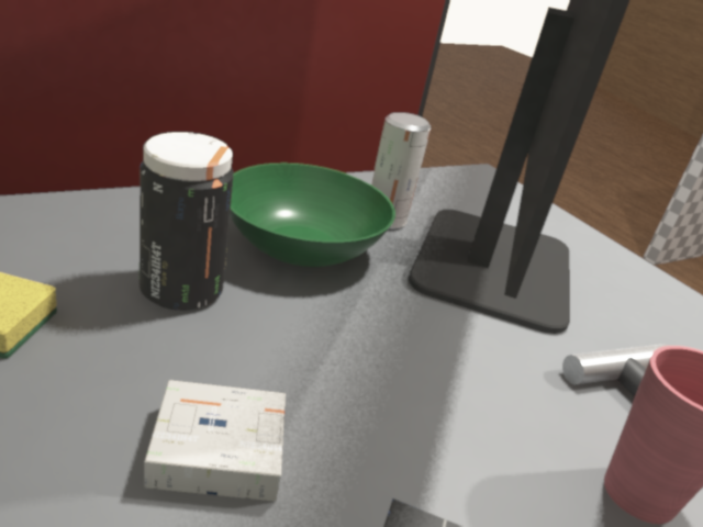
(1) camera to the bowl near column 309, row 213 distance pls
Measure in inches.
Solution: 29.8 in
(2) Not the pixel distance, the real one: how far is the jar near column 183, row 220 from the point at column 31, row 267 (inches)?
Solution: 7.2 in
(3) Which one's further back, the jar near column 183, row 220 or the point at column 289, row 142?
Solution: the point at column 289, row 142
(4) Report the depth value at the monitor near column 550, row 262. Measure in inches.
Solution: 30.1 in
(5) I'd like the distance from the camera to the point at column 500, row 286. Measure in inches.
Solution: 27.4 in
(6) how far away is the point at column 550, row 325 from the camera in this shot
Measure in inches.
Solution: 25.4 in
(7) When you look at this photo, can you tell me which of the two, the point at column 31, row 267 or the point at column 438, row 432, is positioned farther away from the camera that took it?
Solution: the point at column 31, row 267
